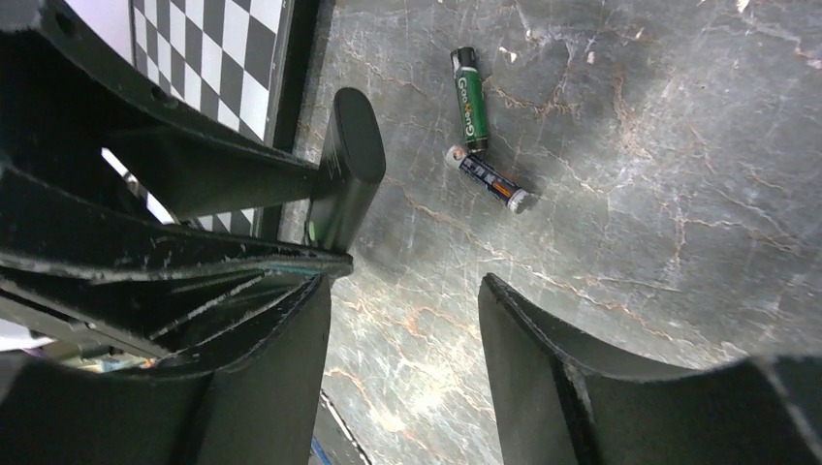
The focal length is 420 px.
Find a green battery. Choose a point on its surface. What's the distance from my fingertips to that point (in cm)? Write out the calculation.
Where the fingertips would meet: at (404, 281), depth ≈ 15.0 cm
Green battery: at (463, 57), depth ≈ 17.6 cm
Ahead = object depth − fingertip depth = 17.6 − 15.0 = 2.6 cm
Right of the fingertips ≈ 2.5 cm
Down from the fingertips ≈ -9.1 cm
Straight-line distance = √(ahead² + right² + down²) = √(2.6² + 2.5² + (-9.1)²) = 9.8 cm
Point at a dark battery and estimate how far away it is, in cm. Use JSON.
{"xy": [463, 160], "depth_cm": 18.3}
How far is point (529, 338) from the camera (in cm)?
8.8
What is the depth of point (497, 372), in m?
0.12
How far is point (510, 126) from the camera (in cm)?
17.3
